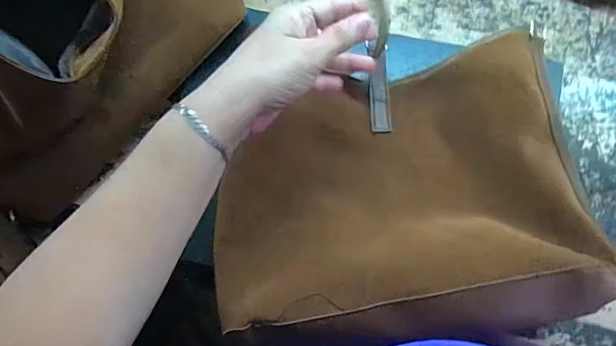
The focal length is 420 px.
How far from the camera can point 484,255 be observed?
0.310 m

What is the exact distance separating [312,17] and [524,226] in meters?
0.243

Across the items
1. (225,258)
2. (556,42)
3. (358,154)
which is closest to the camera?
(225,258)

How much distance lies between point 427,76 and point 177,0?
269 millimetres

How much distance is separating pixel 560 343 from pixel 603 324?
0.047 meters

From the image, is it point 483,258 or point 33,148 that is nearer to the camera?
point 483,258

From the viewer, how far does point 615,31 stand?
18.55 inches

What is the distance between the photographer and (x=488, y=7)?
1.643 ft

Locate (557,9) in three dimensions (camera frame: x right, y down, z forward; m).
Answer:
(0.311, -0.204, 0.488)

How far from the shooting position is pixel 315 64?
0.929ft

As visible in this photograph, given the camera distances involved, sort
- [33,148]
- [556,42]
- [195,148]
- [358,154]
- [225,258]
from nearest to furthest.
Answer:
[195,148], [225,258], [358,154], [33,148], [556,42]

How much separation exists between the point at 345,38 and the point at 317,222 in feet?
0.503

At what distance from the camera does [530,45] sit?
0.417 meters

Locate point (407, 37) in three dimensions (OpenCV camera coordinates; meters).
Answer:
(0.124, -0.166, 0.503)

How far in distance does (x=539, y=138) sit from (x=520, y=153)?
2.8cm

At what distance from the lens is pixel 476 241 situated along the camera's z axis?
1.054 feet

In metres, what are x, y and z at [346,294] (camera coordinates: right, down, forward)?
(0.030, 0.093, 0.315)

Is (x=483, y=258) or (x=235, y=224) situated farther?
(x=235, y=224)

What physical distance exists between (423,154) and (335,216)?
10.7 centimetres

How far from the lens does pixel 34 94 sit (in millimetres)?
391

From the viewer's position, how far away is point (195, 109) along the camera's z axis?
10.54 inches

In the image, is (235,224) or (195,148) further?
(235,224)

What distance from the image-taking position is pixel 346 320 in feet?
1.022
